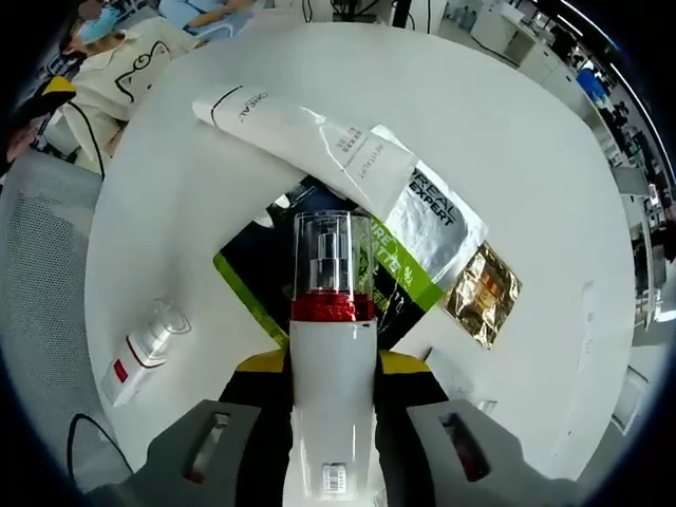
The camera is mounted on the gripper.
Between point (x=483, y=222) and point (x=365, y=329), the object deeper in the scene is point (x=483, y=222).
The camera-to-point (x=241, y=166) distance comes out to 15 centimeters.
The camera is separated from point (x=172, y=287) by 13 centimeters.
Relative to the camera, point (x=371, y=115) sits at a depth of 16 centimeters.
